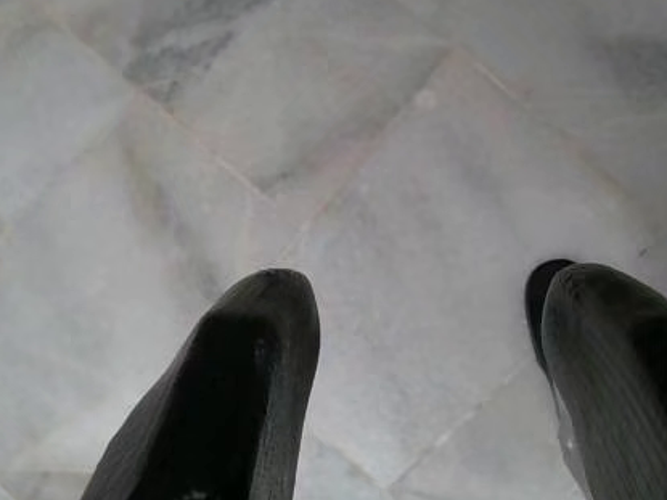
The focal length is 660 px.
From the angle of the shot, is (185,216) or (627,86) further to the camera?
(185,216)

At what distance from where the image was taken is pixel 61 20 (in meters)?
0.817

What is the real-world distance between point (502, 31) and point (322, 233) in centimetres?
28.4

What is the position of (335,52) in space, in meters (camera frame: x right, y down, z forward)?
(0.002, -0.215, 0.711)

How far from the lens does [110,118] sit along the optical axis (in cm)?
78.6

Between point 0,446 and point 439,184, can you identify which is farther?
point 0,446

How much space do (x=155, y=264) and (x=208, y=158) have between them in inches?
5.32

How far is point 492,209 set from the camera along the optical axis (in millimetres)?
658

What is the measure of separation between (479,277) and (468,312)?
0.125 ft

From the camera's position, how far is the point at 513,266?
650 millimetres

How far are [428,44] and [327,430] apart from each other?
0.423 m

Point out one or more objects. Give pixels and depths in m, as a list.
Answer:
- pale marble floor tiles (347, 102): 0.704 m

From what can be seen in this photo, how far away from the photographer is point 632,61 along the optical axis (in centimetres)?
62.9

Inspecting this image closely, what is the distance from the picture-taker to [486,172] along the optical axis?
0.661m

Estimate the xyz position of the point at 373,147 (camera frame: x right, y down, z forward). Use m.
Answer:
(0.043, -0.109, 0.694)

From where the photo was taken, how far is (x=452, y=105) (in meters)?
0.673

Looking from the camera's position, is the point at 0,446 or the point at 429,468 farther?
the point at 0,446

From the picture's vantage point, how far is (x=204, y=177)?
29.38 inches
